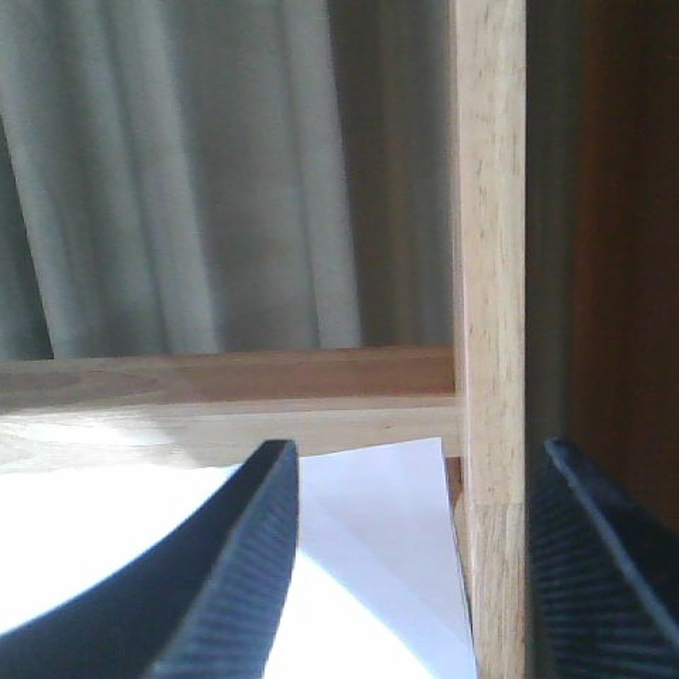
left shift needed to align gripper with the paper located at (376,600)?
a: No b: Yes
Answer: b
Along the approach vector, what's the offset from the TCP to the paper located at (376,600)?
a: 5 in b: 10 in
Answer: a
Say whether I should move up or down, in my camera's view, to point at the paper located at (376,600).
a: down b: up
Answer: a
